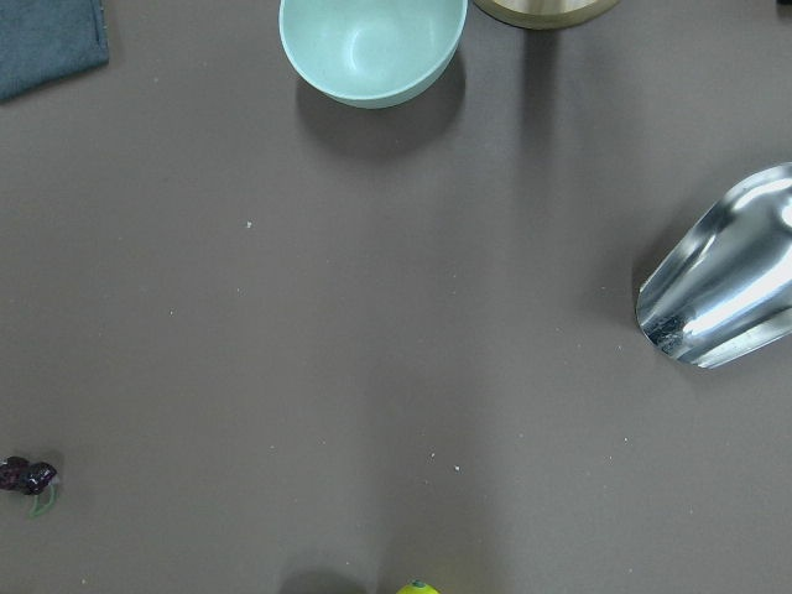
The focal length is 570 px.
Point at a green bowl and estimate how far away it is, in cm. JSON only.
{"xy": [373, 55], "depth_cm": 44.7}
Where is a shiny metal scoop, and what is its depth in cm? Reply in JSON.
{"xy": [715, 302], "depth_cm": 37.4}
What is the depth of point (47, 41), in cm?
50.2
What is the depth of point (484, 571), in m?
0.40
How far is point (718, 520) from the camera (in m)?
0.38
